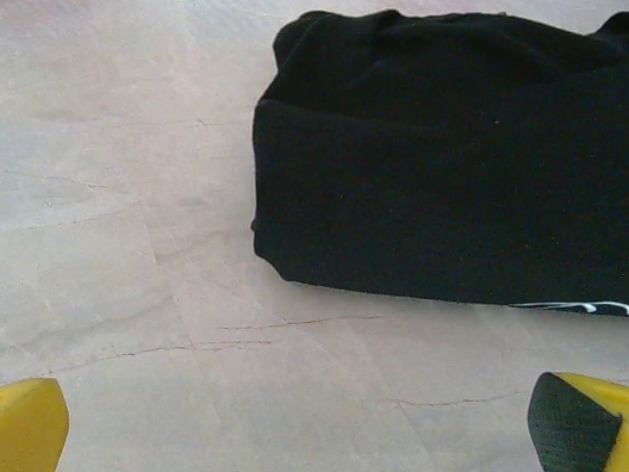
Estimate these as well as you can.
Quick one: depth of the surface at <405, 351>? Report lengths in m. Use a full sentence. Seen from the camera, the surface at <405, 351> lies at a depth of 0.172 meters.
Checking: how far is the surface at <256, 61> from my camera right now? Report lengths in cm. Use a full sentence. Relative to the camera, the surface at <256, 61> sits at a depth of 29.5 centimeters.
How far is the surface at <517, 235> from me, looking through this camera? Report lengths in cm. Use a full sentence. The surface at <517, 235> sits 15.6 centimeters from the camera.
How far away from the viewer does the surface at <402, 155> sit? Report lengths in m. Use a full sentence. Along the camera's viewing axis, the surface at <402, 155> is 0.167 meters out.
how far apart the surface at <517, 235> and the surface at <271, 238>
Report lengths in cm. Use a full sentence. The distance from the surface at <517, 235> to the surface at <271, 238> is 8.3 centimeters.
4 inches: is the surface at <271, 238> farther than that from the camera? yes
